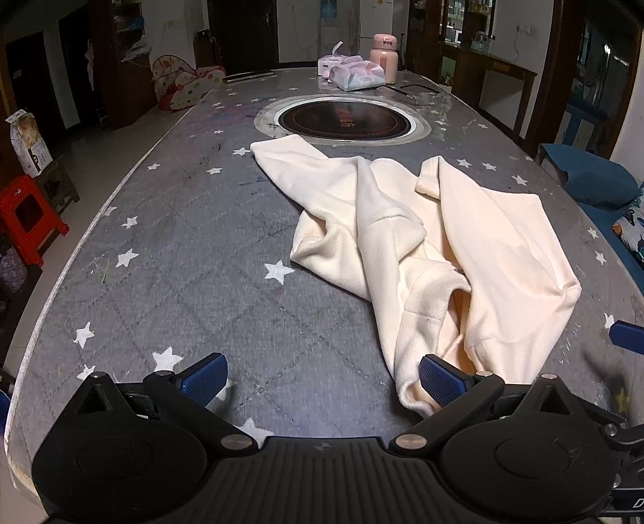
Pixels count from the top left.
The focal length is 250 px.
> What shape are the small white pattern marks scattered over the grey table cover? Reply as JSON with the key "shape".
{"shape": "star"}
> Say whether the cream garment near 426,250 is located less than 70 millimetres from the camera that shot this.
no
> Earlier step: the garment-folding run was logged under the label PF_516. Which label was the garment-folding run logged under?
The run was logged under the label PF_516.
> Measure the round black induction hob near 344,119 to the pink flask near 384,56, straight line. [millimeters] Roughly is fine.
359
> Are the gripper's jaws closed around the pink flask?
No, they aren't.
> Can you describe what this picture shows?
A black gripper with blue pads faces a crumpled cream garment on a grey table with a star pattern, with a round black hob and a pink flask farther back.
